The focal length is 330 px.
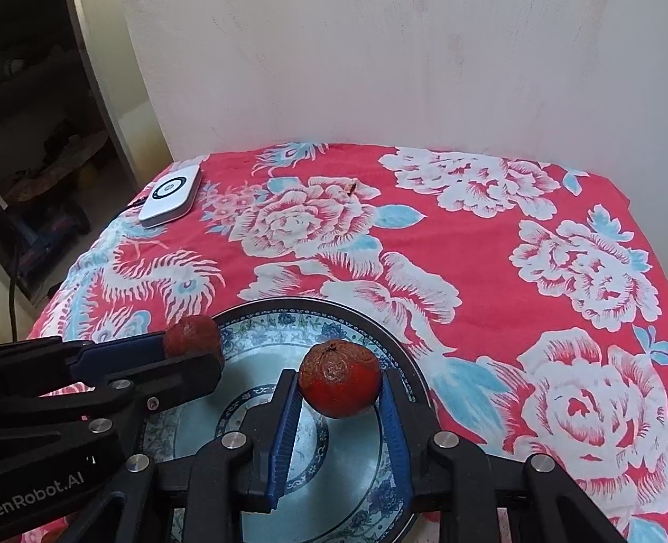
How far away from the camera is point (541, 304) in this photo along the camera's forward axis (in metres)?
0.167

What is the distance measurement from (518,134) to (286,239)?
25.3 centimetres

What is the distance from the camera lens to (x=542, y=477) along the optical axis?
54mm

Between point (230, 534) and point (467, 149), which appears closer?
point (230, 534)

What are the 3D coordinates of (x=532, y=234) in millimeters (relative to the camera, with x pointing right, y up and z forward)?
(149, 30, 211)

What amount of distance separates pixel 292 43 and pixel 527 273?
0.974 feet

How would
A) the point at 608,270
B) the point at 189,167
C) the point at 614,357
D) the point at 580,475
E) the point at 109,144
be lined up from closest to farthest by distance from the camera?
the point at 580,475 → the point at 614,357 → the point at 608,270 → the point at 189,167 → the point at 109,144

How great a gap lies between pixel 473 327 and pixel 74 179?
298.6 centimetres

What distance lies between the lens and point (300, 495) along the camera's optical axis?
0.371 ft

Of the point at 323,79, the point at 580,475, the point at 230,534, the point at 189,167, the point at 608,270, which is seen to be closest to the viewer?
the point at 230,534

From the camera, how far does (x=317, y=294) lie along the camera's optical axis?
0.652ft

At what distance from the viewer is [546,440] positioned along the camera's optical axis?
0.112 meters

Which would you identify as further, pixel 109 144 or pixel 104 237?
pixel 109 144

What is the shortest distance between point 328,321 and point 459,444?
0.343 feet

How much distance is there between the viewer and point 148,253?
259 millimetres

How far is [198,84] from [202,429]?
362mm

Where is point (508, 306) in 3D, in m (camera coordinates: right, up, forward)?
(0.102, -0.019, 0.171)

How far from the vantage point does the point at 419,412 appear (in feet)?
0.291

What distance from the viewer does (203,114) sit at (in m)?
0.346

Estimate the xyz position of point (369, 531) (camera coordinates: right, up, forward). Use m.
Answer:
(0.013, -0.098, 0.095)

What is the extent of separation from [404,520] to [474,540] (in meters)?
0.066

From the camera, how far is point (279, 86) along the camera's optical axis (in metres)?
0.305
